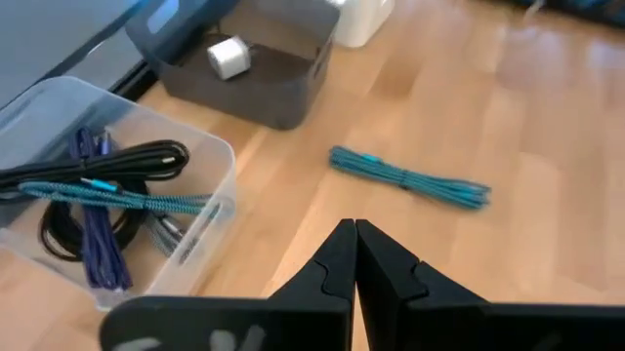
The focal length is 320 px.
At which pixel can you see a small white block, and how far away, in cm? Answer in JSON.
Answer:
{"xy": [228, 56], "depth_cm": 36.6}

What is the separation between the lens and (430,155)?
35.5 centimetres

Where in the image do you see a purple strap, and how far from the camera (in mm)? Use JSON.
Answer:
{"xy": [96, 219], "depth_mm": 252}

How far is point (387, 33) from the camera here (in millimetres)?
458

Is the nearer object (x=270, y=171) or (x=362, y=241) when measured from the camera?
(x=362, y=241)

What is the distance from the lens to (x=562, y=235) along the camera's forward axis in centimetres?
31.5

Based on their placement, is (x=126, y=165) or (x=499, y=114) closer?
(x=126, y=165)

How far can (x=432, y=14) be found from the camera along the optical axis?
48.8 cm

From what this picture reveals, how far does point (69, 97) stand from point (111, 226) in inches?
5.02

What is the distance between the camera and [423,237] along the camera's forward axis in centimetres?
30.6

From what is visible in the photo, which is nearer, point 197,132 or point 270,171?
point 197,132

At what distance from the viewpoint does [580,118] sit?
396 mm

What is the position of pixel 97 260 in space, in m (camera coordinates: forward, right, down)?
(0.234, -0.163, 0.062)

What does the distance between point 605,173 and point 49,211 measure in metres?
0.573

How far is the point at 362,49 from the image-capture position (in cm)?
43.8

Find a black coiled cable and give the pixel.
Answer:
(98, 167)

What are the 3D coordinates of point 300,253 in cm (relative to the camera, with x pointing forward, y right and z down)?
(29.2, -1.4, 6.9)

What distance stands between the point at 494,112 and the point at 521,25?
206 mm

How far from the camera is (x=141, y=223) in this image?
27.7 centimetres

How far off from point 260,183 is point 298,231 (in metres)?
0.065
